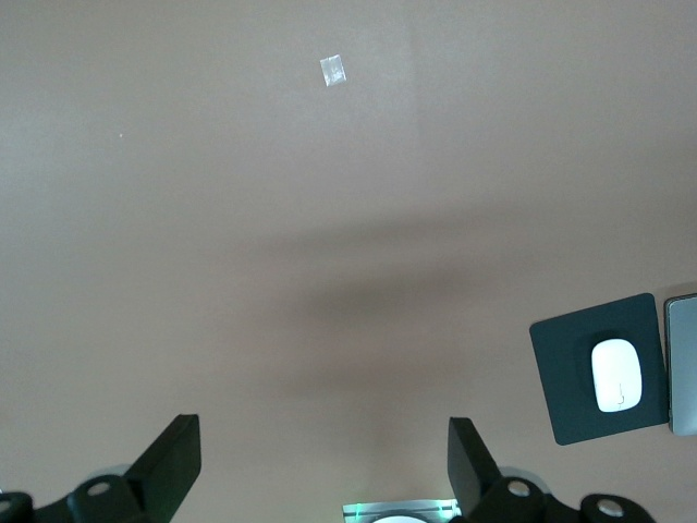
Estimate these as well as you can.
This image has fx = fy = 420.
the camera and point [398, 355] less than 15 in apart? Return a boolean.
false

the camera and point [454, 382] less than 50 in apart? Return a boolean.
true

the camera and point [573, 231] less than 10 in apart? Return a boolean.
false

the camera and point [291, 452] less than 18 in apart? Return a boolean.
false

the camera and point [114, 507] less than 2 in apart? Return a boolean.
false

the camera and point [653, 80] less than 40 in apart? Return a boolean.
true

